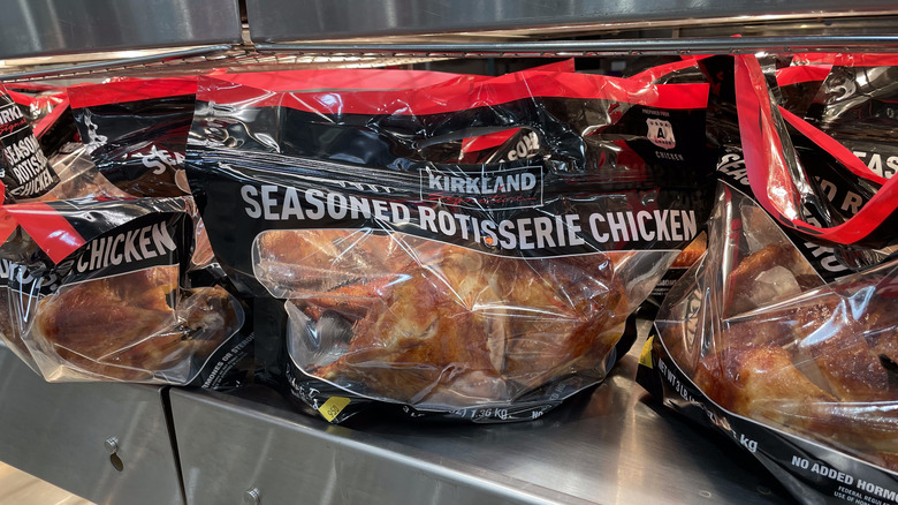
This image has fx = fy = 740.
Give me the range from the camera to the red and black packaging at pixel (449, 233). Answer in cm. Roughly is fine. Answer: 49 centimetres
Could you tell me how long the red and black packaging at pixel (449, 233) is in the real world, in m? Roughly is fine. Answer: 0.33 metres
